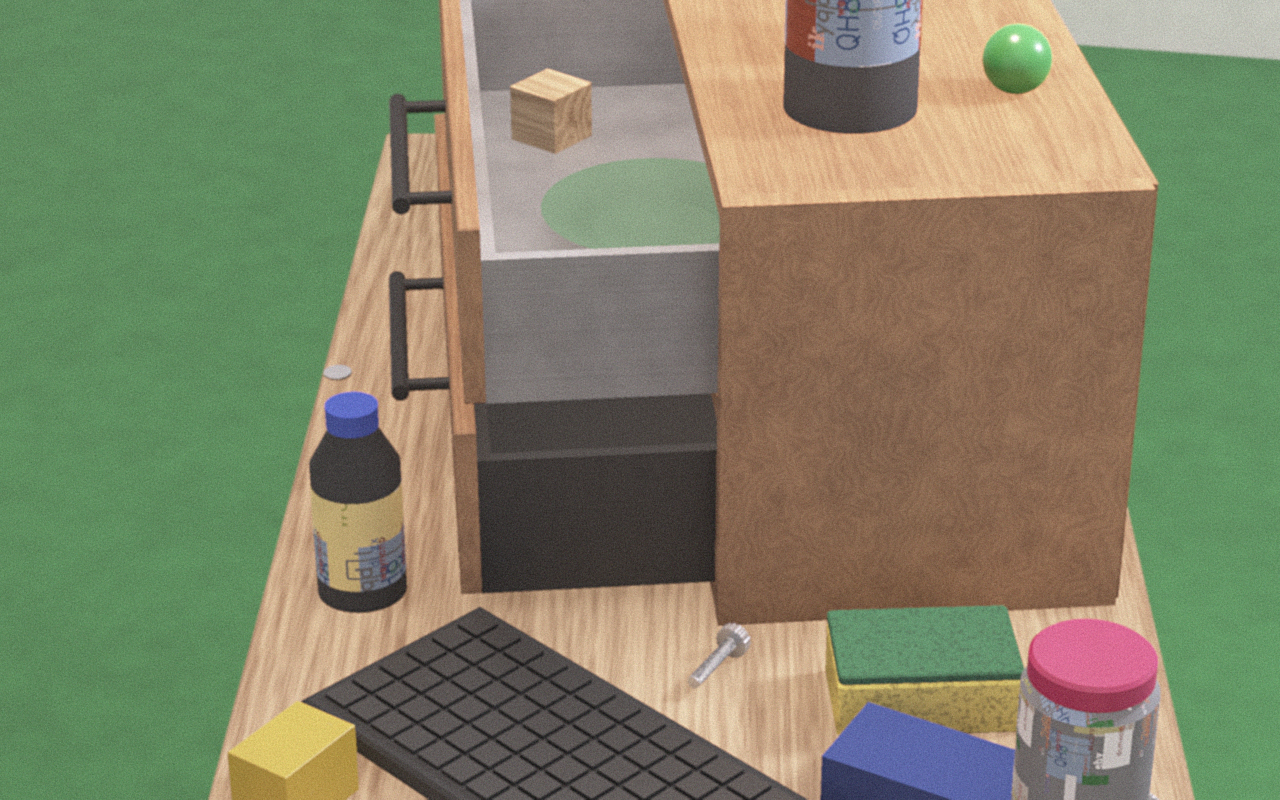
| depth offset the coin near (337, 372) relative to the bottle near (357, 509) | 28 centimetres |
| depth of the ball near (1017, 59) | 157 centimetres |
| real distance the ball near (1017, 59) to the coin near (337, 372) | 53 centimetres |
